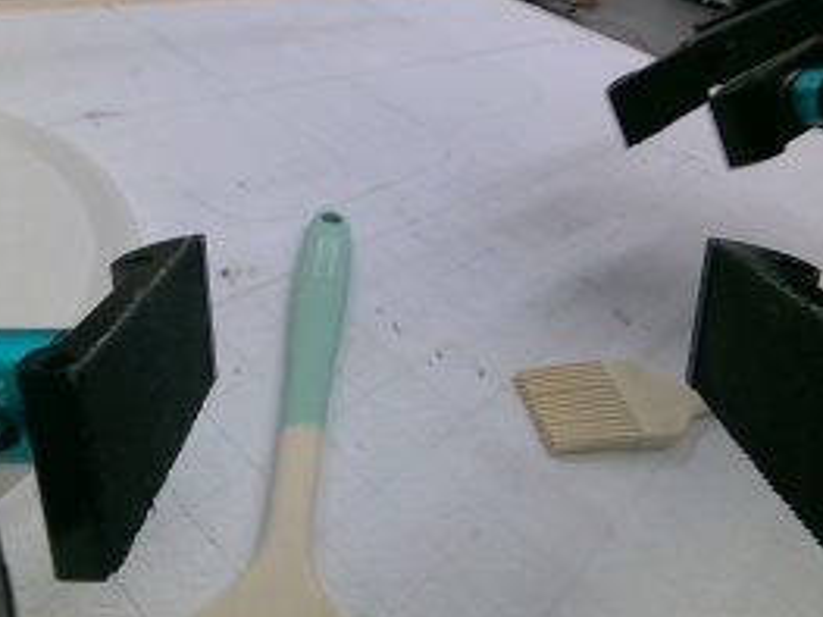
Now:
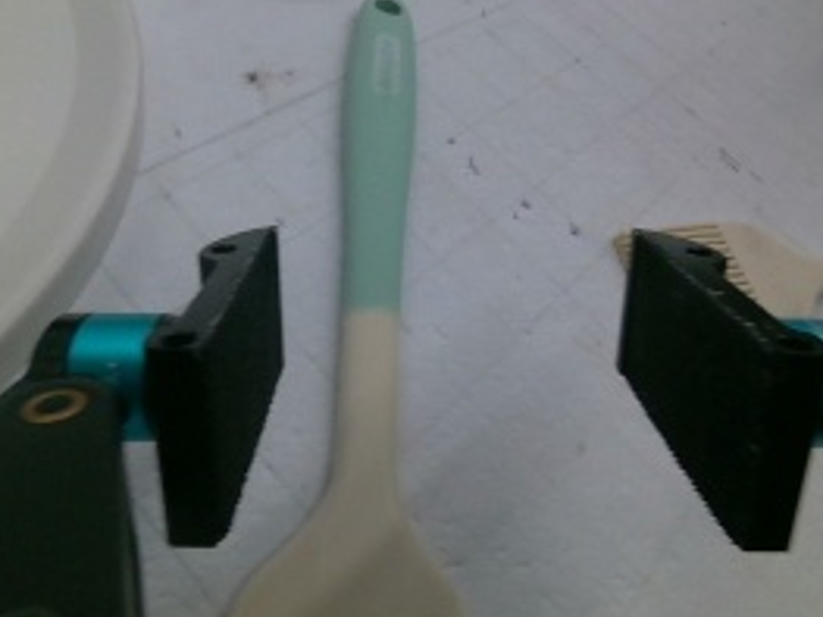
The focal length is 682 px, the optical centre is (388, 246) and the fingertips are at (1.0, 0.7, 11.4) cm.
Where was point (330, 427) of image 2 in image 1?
[262, 513]
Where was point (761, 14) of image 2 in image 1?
[657, 208]
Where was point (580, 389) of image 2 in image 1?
[478, 489]
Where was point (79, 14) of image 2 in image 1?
[98, 233]
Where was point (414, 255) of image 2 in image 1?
[341, 391]
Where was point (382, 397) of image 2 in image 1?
[305, 486]
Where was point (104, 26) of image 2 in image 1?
[115, 241]
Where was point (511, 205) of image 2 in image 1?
[427, 355]
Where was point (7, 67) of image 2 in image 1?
[45, 268]
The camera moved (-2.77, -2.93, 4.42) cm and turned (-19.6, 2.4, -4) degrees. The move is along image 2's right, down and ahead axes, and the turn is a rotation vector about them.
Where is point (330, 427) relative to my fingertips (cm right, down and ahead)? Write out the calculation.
In image 1: (262, 513)
Lens distortion: small
With the camera's turn undone = (262, 513) rotated by (19.6, -2.4, 4) degrees = (232, 259)
Disparity in y = 259 − 427 = -168 px
Pixels from centre = 259 − 246 = 13 px
Depth = (focal length × move down − pixels from centre × move ahead) ÷ disparity = (682 × (-2.93) − 13 × 4.42) ÷ (-168) = (-1998.26 − 57.46) ÷ (-168) = -2055.72 ÷ (-168) = 12.2 cm
Right of the camera = (x − centre x) × depth ÷ focal length = (330 − 388) × 12.2 ÷ 682 = -1.0 cm
Down from the camera = (y − centre y) × depth ÷ focal length = (427 − 246) × 12.2 ÷ 682 = 3.2 cm
From the fingertips = (right, down, depth) − fingertips = (-1.0, 3.2, 12.2) − (1.0, 0.7, 11.4) = (-2.0, 2.5, 0.8) cm
Is that point where the fingertips would close? no
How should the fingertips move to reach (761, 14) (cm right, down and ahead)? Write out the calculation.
In image 1: (657, 208)
Lens distortion: small
With the camera's turn undone = (657, 208) rotated by (19.6, -2.4, 4) degrees = (654, -18)
Disparity in x = 654 − 761 = -107 px
Pixels from centre = 654 − 388 = 266 px
Depth = (focal length × move right − pixels from centre × move ahead) ÷ disparity = (682 × (-2.77) − 266 × 4.42) ÷ (-107) = (-1889.14 − 1175.72) ÷ (-107) = -3064.86 ÷ (-107) = 28.6 cm
Right of the camera ≈ 15.8 cm
Down from the camera ≈ -9.9 cm
From the fingertips = (right, down, depth) − fingertips = (15.8, -9.9, 28.6) − (1.0, 0.7, 11.4) = (14.8, -10.6, 17.2) cm
Is that point where the fingertips would close? no
